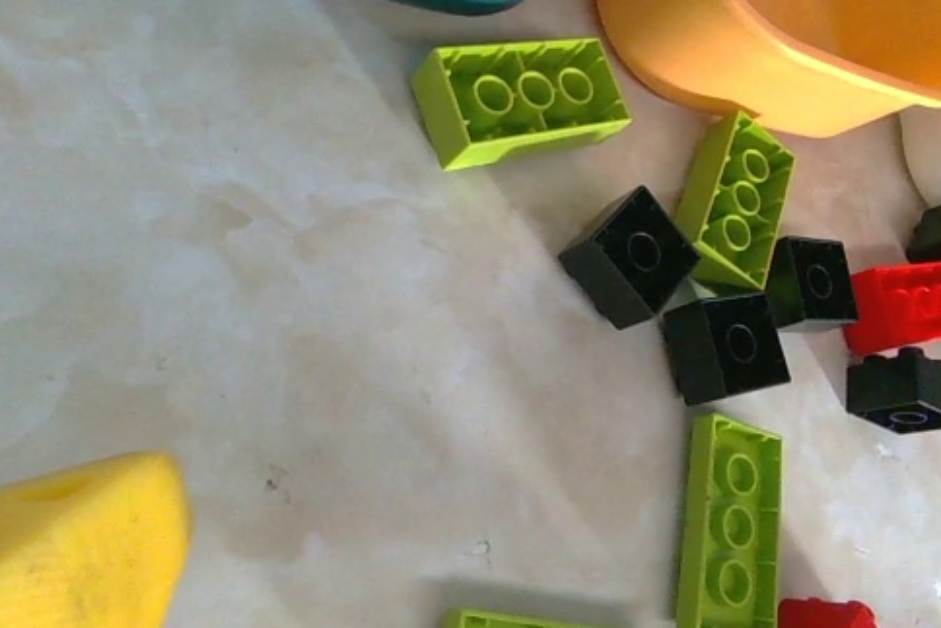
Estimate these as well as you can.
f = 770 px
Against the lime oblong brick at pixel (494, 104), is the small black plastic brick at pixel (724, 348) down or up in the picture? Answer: down
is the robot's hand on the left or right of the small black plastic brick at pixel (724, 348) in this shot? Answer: left
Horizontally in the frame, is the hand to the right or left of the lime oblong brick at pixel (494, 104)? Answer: right
